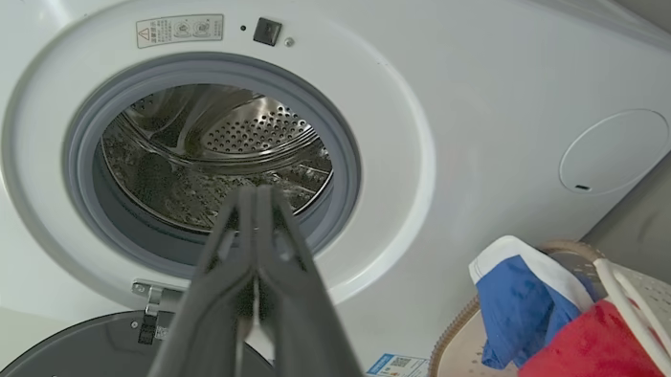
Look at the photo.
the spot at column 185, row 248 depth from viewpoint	65 cm.
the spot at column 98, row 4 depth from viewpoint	36 cm.
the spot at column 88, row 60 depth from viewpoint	41 cm.
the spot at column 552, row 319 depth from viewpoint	53 cm.
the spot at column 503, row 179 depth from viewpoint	56 cm.
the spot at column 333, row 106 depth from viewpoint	49 cm.
